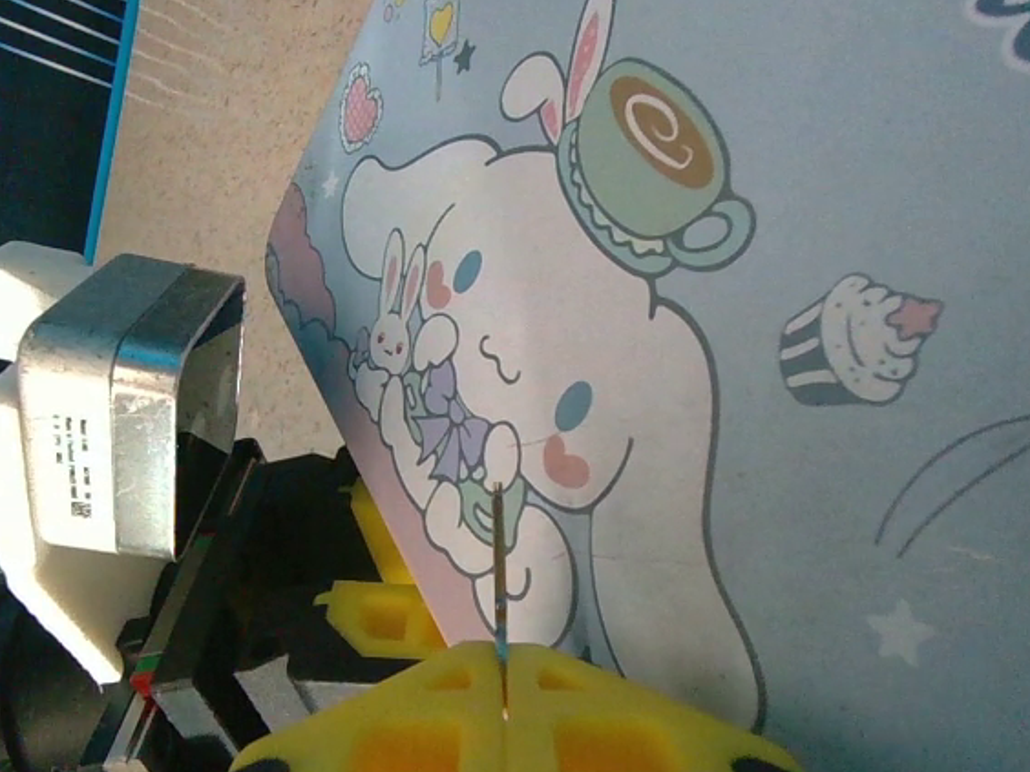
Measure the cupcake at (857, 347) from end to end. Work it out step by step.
True size ≈ 1.4 cm
Edges: (787, 324), (915, 367)
Size in pixels = √((915 − 787)² + (367 − 324)²) = 135 px
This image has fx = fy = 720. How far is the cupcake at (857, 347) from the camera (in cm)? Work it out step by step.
Distance = focal length × true size ÷ size in pixels = 720 × 1.4 ÷ 135 = 7.5 cm
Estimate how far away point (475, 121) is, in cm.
12.5
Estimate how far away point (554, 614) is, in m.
0.102
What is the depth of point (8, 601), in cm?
16.8
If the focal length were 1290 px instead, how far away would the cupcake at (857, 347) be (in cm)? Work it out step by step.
Distance = focal length × true size ÷ size in pixels = 1290 × 1.4 ÷ 135 = 13.4 cm
